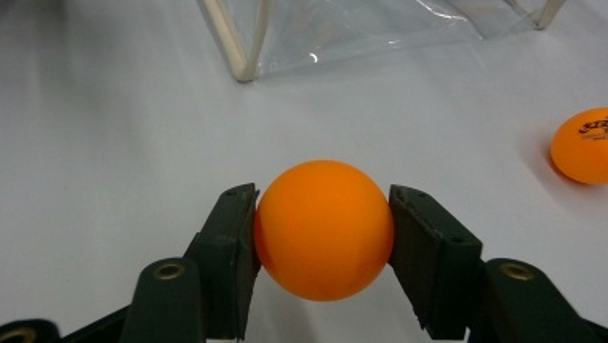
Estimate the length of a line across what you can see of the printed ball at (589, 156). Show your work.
Real size ~ 3.9 cm
Edges: (589, 109), (589, 185)
Size in pixels = 185 - 109 = 76 px
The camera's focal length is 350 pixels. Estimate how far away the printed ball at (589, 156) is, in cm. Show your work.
Distance from the camera = focal length * real size / size in pixels = 350 * 3.9 / 76 = 18.0 cm
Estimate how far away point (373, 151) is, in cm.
18.8
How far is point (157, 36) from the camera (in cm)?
21.4
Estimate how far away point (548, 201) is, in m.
0.185
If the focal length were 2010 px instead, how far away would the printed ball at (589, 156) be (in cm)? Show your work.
Distance from the camera = focal length * real size / size in pixels = 2010 * 3.9 / 76 = 103.1 cm
